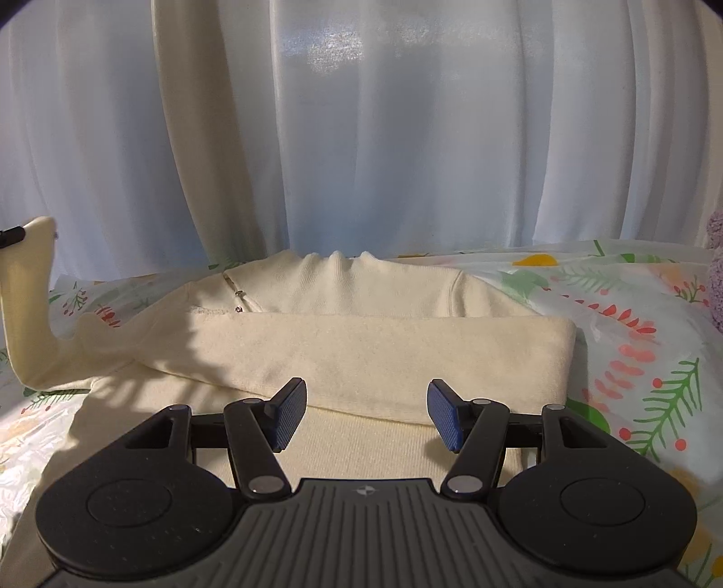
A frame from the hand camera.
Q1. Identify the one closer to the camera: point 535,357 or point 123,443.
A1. Point 123,443.

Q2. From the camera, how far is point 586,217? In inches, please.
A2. About 15.6 inches.

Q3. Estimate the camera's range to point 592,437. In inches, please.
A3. About 2.6 inches.

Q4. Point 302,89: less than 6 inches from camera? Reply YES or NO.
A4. NO.

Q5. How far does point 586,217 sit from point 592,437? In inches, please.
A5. About 17.7 inches.

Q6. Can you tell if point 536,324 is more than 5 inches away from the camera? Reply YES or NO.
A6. YES.

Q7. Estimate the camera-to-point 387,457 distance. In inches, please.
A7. About 7.6 inches.

